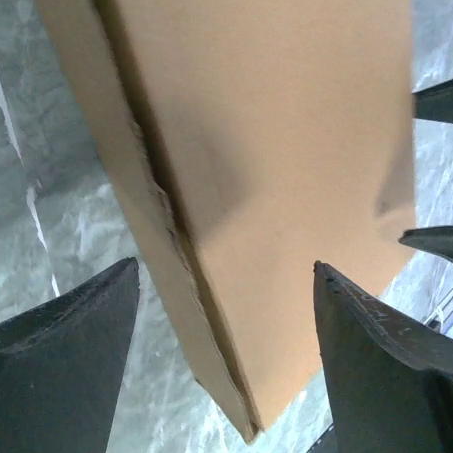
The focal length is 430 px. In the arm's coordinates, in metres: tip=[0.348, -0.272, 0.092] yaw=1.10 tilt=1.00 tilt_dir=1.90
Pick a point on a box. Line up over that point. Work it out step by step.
Box: pixel (251, 65)
Going straight down, the gripper lands at: (175, 250)
Gap right in the image: about 0.029 m
Gap up in the image: about 0.070 m
Image right, in the arm's axes = (cos(yaw), sin(yaw)) = (cos(1.10), sin(1.10)) = (0.454, 0.891)
Image up, in the arm's axes = (-sin(yaw), cos(yaw)) = (-0.891, 0.454)
Move = gap right * image right + gap up * image up = 0.029 * (0.454, 0.891) + 0.070 * (-0.891, 0.454) = (-0.049, 0.058) m
Target = tip + move = (0.348, -0.272) + (-0.049, 0.058) = (0.299, -0.214) m
Length of the move = sqrt((-0.049)^2 + 0.058^2) = 0.076 m
Lined up before moving (within 0.02 m)? 0.076 >= 0.02, so no
